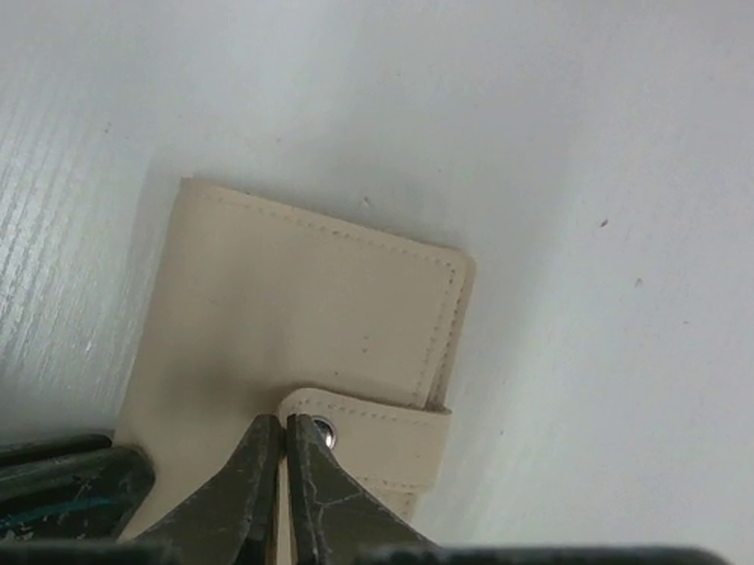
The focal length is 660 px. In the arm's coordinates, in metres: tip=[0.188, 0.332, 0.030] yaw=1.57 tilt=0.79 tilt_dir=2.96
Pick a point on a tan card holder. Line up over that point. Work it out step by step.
Tan card holder: pixel (307, 305)
Going straight down, the gripper lands at: (267, 407)
Error right in the picture: about 0.009 m
Error up in the picture: about 0.027 m
Picture right, in the arm's axes = (cos(yaw), sin(yaw)) = (cos(1.57), sin(1.57)) = (0.001, 1.000)
Picture up, in the arm's axes = (-sin(yaw), cos(yaw)) = (-1.000, 0.001)
Move = error right * picture right + error up * picture up = 0.009 * (0.001, 1.000) + 0.027 * (-1.000, 0.001) = (-0.027, 0.009) m
Target = tip + move = (0.188, 0.332) + (-0.027, 0.009) = (0.161, 0.341) m
Distance to move = sqrt((-0.027)^2 + 0.009^2) = 0.028 m
Lined up before the move (within 0.02 m)? 0.028 >= 0.02, so no
